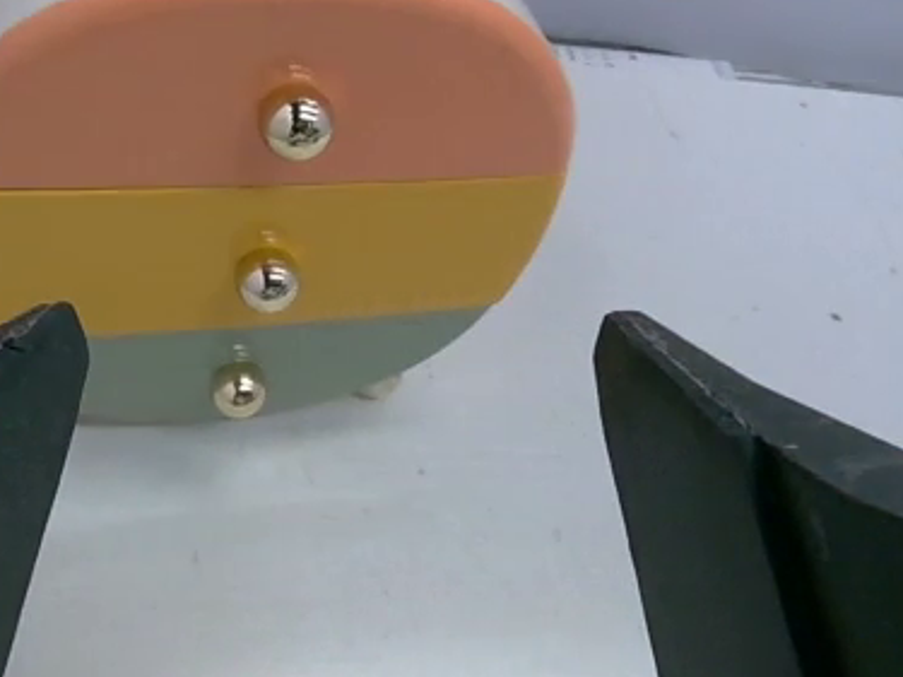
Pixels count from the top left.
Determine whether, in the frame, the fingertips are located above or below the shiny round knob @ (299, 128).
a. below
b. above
a.
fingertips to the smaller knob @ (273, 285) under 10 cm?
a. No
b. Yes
a.
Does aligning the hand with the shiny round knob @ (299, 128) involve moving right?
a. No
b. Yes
a.
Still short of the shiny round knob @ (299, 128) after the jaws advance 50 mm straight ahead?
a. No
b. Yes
b.
